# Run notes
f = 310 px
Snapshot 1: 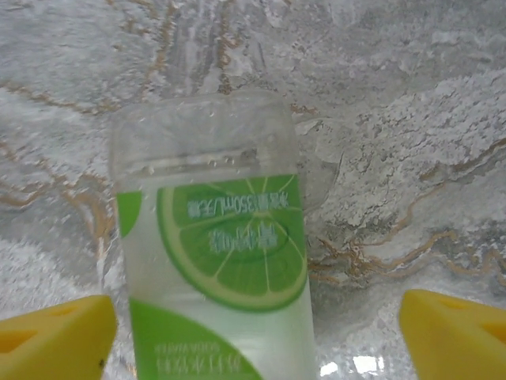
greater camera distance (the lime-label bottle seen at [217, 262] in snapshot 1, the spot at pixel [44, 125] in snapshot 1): the spot at pixel [44, 125] in snapshot 1
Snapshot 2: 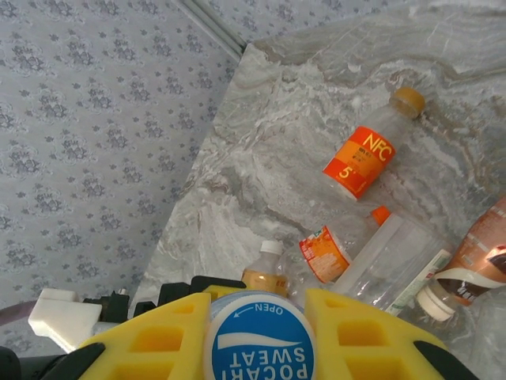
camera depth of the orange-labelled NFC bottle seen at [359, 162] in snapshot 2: 0.369 meters
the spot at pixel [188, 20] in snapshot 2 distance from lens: 0.719 meters
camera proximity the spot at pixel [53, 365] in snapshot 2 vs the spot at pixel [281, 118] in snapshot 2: the spot at pixel [53, 365] in snapshot 2
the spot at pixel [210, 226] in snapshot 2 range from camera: 0.604 meters
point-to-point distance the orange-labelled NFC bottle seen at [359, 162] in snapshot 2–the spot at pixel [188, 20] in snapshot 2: 0.580 meters
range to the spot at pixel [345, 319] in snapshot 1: 0.135 meters
